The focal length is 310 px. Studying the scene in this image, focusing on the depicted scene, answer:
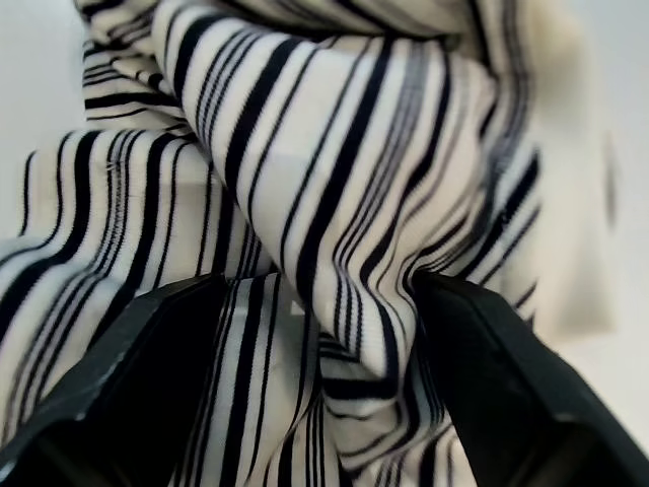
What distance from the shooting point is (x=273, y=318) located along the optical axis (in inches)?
3.73

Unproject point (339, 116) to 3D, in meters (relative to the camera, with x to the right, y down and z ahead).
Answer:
(0.004, -0.033, 0.071)

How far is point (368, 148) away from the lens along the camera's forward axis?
7.2 centimetres

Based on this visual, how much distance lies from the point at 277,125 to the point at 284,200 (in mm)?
17

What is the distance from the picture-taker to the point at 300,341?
3.70 inches

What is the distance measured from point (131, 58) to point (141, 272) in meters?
0.07

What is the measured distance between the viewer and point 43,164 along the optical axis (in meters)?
0.10

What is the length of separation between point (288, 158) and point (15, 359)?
8.1 centimetres

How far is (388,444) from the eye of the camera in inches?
3.21

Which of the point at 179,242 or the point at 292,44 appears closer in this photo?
the point at 292,44

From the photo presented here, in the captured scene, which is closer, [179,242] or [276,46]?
[276,46]

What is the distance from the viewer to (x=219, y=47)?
0.240 ft

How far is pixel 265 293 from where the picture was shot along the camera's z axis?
0.322 feet

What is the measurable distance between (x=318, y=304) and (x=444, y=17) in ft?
0.25

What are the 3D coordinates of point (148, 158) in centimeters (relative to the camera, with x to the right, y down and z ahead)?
(-5.3, -3.1, 9.5)

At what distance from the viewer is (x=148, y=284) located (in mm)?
92

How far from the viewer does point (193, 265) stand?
97 millimetres

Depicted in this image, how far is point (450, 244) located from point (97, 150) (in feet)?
0.36

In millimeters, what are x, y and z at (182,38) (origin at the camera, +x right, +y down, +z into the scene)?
(-34, -54, 74)

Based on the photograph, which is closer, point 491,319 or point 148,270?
point 491,319

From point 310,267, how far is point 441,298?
0.04 metres
